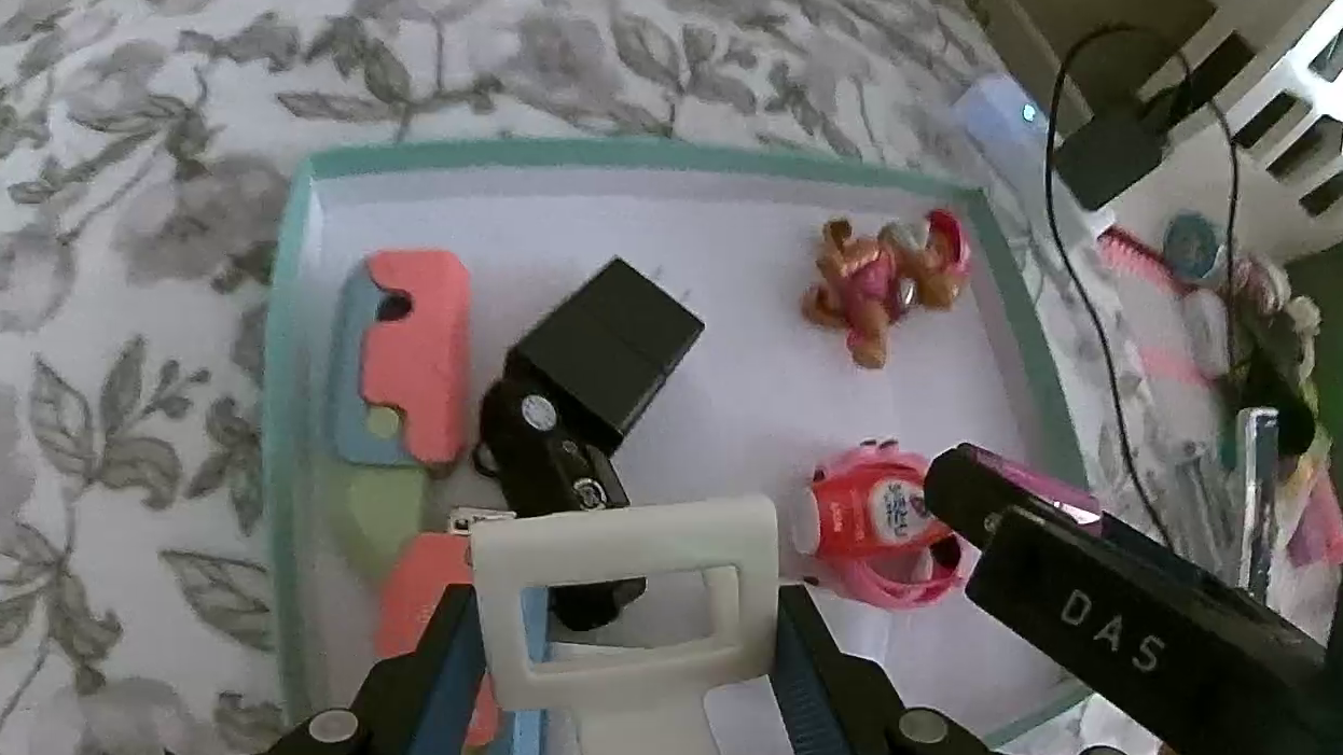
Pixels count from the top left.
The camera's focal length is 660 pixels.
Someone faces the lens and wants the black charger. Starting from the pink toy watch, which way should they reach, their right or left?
right

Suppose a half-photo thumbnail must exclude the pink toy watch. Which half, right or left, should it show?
left

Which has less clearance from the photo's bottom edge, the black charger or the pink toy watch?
the pink toy watch

